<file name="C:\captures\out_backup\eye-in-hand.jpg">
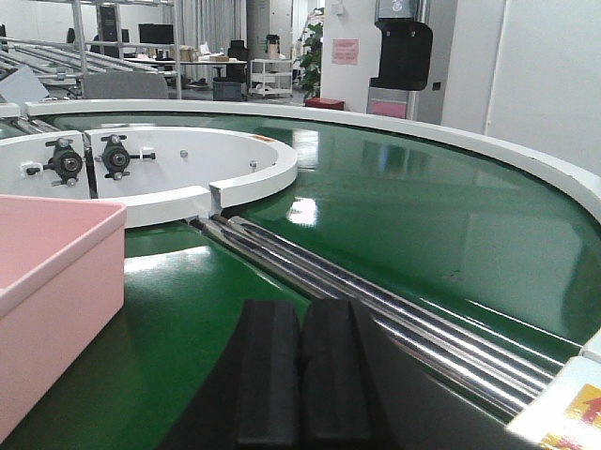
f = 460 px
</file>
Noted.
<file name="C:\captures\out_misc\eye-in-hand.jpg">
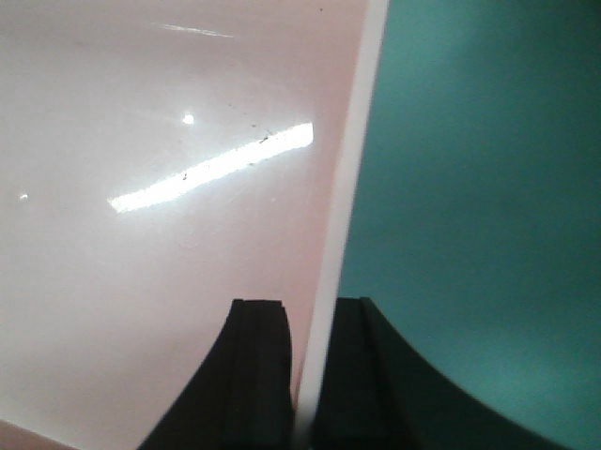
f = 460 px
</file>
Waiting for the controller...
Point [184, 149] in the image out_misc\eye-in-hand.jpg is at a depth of 7.9 inches.
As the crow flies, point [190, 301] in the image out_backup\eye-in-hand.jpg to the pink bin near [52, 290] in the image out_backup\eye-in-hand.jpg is 6.1 inches.
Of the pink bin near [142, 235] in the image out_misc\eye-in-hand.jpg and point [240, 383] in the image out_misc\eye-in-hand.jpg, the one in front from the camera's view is point [240, 383] in the image out_misc\eye-in-hand.jpg.
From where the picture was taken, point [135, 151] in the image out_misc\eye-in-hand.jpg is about 8.0 inches away.
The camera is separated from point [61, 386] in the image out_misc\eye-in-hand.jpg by 7.9 inches.
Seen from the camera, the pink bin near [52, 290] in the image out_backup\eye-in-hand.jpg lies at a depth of 13.0 inches.
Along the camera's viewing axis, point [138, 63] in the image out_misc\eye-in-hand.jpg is 8.0 inches out.
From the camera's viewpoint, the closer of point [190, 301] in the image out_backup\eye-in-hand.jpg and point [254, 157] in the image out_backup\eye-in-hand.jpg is point [190, 301] in the image out_backup\eye-in-hand.jpg.
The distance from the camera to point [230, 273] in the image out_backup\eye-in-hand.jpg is 20.7 inches.
